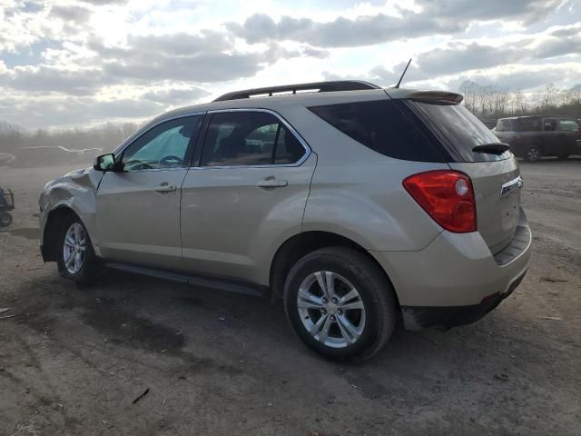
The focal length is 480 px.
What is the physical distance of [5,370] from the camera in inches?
133

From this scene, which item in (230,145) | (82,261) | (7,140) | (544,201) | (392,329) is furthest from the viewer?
(7,140)

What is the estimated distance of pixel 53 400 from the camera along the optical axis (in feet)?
9.76

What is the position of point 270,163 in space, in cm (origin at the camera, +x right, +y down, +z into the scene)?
(-15, -40, 351)

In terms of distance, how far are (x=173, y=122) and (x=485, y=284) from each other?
2933 mm

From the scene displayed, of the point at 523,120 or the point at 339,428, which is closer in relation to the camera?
the point at 339,428

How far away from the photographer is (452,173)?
9.36 ft

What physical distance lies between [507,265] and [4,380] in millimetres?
3413

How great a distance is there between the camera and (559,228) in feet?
22.8

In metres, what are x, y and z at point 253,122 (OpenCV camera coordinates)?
(-0.29, -0.75, 3.73)

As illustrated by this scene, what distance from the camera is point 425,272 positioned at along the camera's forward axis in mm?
2869

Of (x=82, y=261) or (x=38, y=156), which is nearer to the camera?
(x=82, y=261)

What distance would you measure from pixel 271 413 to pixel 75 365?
1563 millimetres

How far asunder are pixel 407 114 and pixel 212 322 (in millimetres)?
2373

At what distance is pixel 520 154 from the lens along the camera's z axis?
17.5m

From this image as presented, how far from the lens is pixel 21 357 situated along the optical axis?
358 centimetres

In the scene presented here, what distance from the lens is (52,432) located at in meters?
2.65

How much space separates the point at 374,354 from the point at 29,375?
2.36 meters

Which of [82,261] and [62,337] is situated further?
[82,261]

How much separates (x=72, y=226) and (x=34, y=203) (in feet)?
28.6

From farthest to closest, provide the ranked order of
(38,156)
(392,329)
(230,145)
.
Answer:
(38,156) > (230,145) > (392,329)

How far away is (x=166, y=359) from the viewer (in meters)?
3.49

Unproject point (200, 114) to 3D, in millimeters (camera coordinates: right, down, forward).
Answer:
(-775, -884, 4109)
